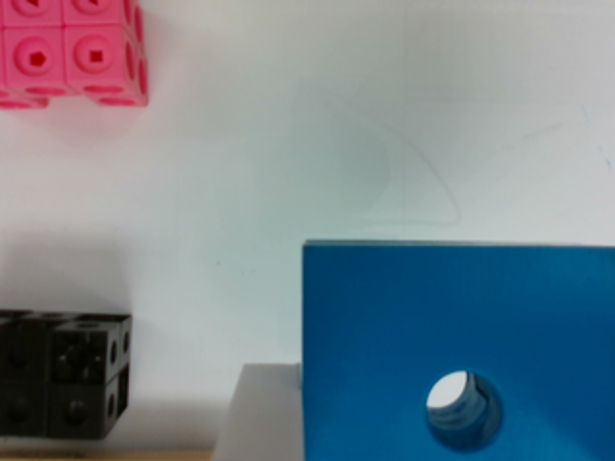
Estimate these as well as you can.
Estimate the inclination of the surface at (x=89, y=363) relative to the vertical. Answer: ~81°.
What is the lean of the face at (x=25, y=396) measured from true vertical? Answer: ~84°.
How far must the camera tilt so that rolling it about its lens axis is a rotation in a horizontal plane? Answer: ~4°.
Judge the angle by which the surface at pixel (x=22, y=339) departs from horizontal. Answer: ~8°.
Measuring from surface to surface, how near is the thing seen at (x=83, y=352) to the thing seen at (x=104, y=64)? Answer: ~8.0 cm.
